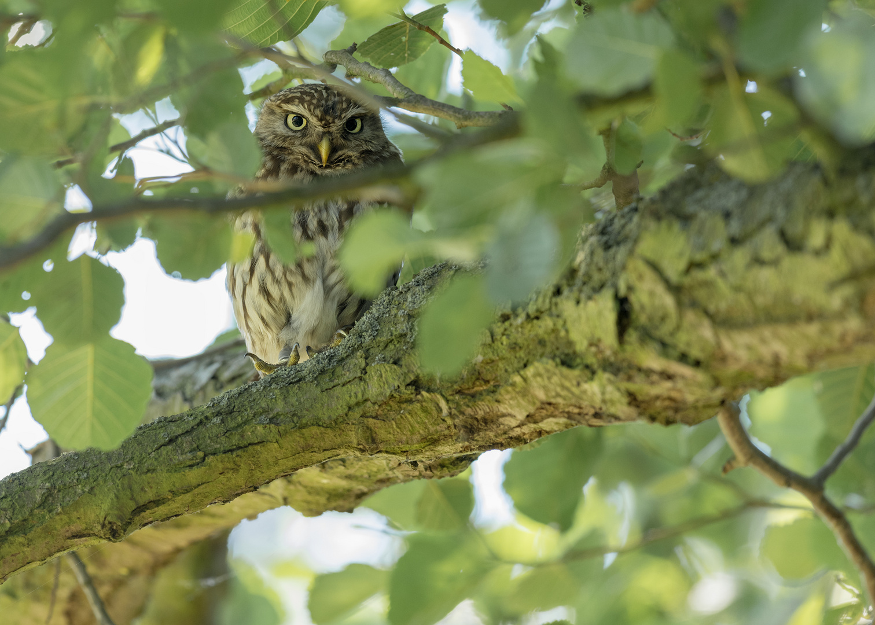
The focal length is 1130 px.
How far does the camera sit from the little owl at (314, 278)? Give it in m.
0.729
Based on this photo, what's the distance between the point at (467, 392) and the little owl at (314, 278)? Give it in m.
0.268
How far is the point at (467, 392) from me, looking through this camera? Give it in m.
0.484
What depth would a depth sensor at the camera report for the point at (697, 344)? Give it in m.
0.407
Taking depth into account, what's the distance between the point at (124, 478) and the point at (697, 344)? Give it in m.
0.300
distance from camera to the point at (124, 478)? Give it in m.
0.561
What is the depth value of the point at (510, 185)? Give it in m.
0.348
